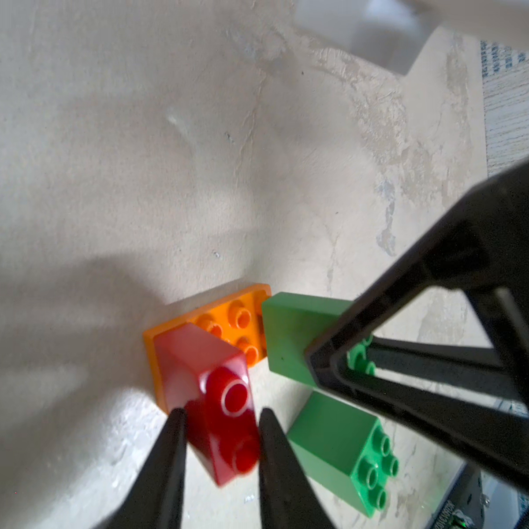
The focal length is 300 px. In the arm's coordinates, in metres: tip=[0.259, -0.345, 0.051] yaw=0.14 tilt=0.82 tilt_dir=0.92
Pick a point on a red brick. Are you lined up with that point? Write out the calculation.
Red brick: at (209, 389)
Where the gripper would land, going straight down: (225, 424)
Gap right in the picture ≈ -0.011 m
Gap up in the picture ≈ 0.015 m
Picture right, in the arm's axes = (cos(yaw), sin(yaw)) = (cos(0.14), sin(0.14)) = (0.990, 0.140)
Picture up, in the arm's axes = (-sin(yaw), cos(yaw)) = (-0.140, 0.990)
Move = gap right × picture right + gap up × picture up = -0.011 × (0.990, 0.140) + 0.015 × (-0.140, 0.990) = (-0.013, 0.013) m
Target = tip + move = (0.259, -0.345) + (-0.013, 0.013) = (0.246, -0.332) m
Distance to move = √((-0.013)² + 0.013²) = 0.018 m
Lined up (within 0.02 m)? 0.018 < 0.02, so yes
